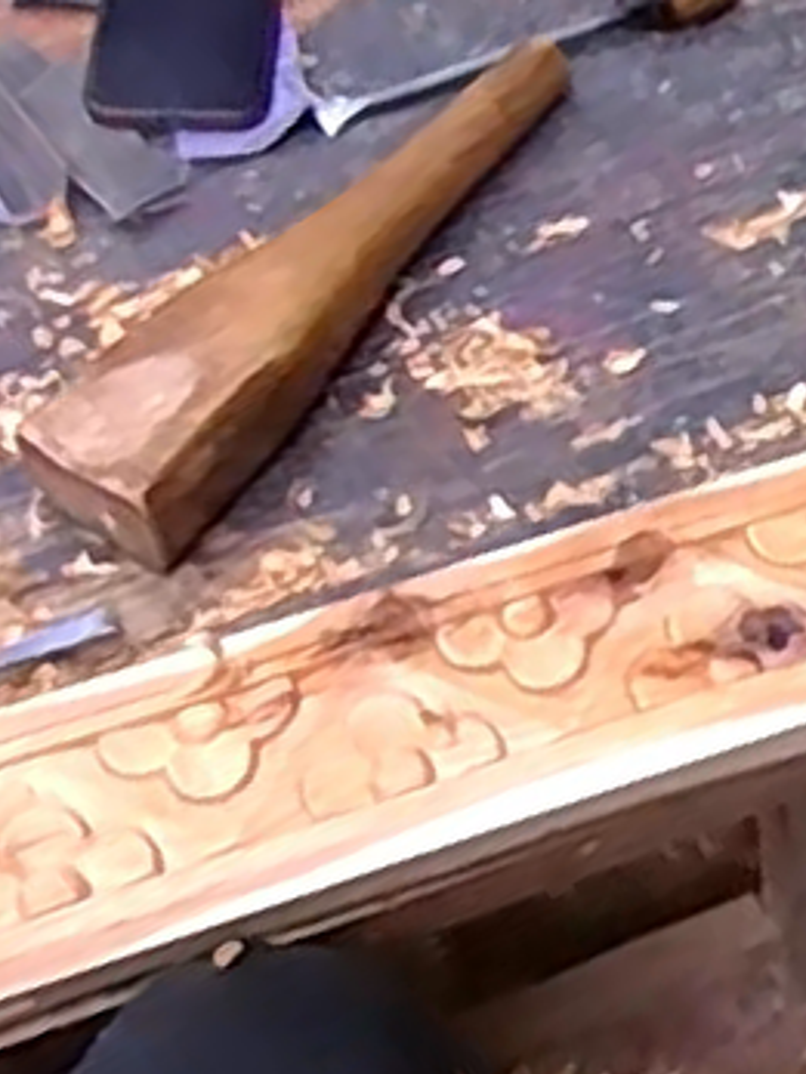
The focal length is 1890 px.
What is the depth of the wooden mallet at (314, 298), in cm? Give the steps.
Edge pixels: (54, 507), (569, 71)
Actual size ≈ 26.2 cm
Size in pixels = √((569 − 54)² + (507 − 71)²) = 675 px
Depth = focal length × actual size / size in pixels = 1890 × 26.2 / 675 = 73.4 cm
